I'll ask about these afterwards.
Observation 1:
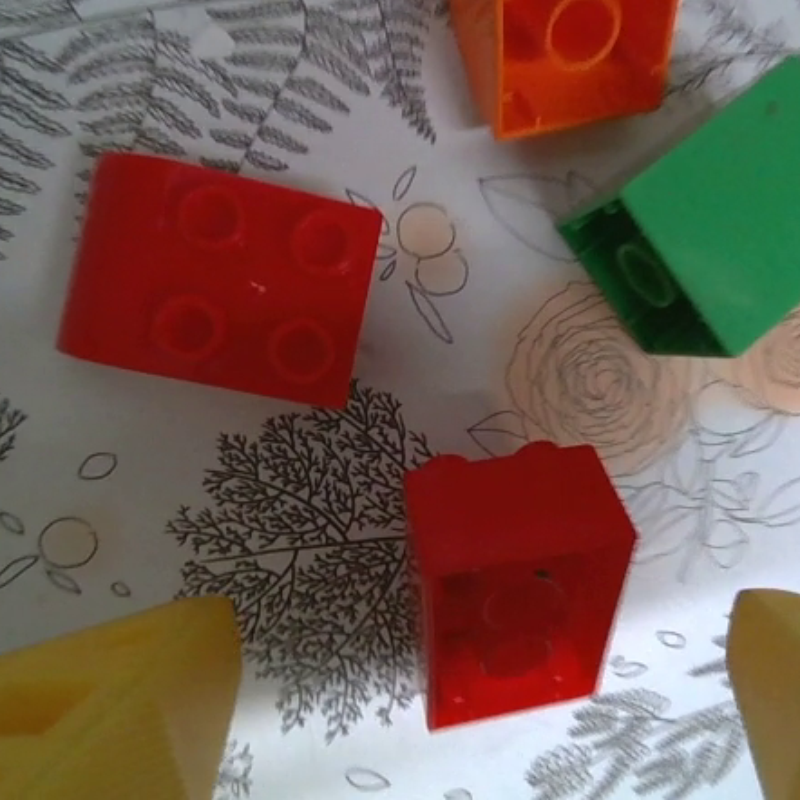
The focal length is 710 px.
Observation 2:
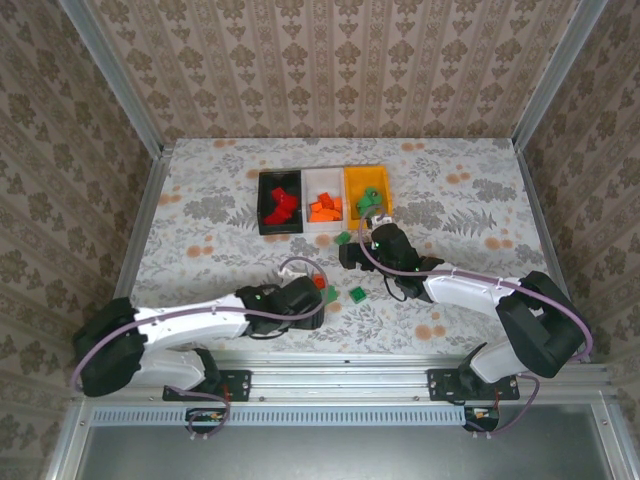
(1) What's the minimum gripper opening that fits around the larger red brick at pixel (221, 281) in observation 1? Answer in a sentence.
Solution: Side to side, the width of the larger red brick at pixel (221, 281) in observation 1 is about 30 millimetres.
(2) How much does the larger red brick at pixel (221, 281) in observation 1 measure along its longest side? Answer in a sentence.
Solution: The object referred to as the larger red brick at pixel (221, 281) in observation 1 is roughly 45 millimetres long.
